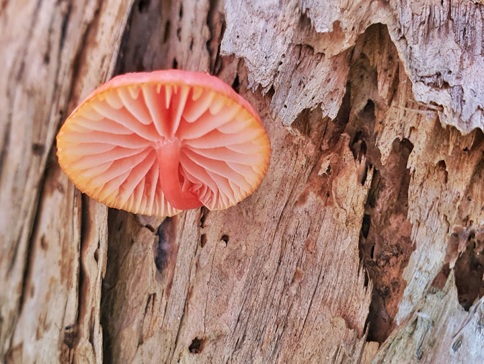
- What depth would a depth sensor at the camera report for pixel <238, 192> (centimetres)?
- approx. 5.4 cm
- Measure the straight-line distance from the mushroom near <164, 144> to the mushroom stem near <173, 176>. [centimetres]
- approx. 0.3 cm
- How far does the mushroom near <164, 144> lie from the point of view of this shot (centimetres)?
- approx. 4.9 cm
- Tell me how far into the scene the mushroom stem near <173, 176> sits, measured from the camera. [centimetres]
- approx. 5.0 cm
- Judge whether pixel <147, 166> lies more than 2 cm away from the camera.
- yes
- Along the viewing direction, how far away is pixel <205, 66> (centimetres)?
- approx. 5.5 cm
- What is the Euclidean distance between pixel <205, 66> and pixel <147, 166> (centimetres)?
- approx. 1.3 cm
